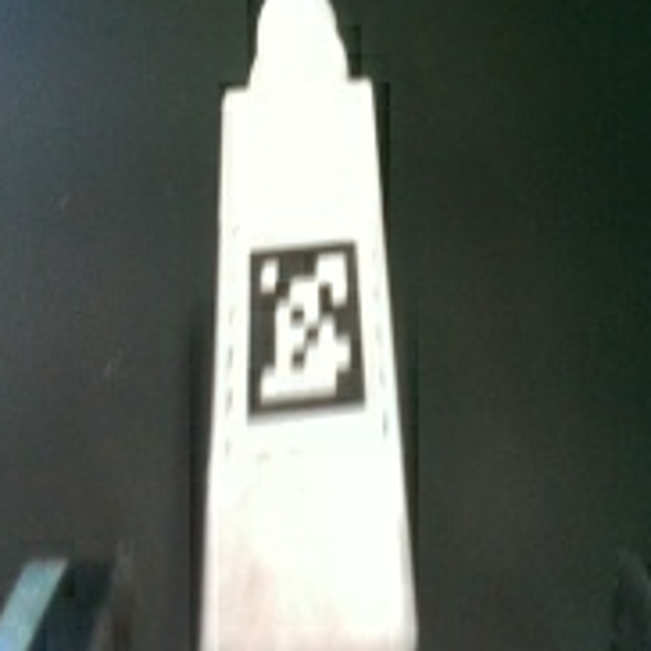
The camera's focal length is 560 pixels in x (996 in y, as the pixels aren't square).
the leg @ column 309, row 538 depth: 3.4 in.
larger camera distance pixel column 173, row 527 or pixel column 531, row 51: Pixel column 531, row 51.
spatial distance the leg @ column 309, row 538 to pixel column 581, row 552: 2.4 in.
